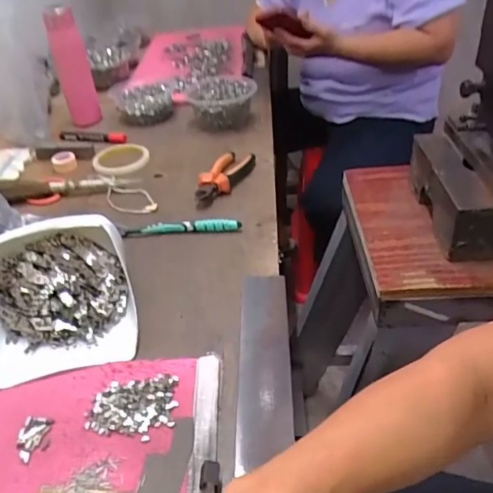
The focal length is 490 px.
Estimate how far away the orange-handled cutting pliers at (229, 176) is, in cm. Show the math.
Edge pixels: (197, 200), (253, 153)
Actual size across the line of sight: about 11.3 cm
Size in pixels = sqrt((253 - 197)^2 + (200 - 153)^2) = 73 px
Depth = focal length * actual size / size in pixels = 490 * 11.3 / 73 = 75.8 cm
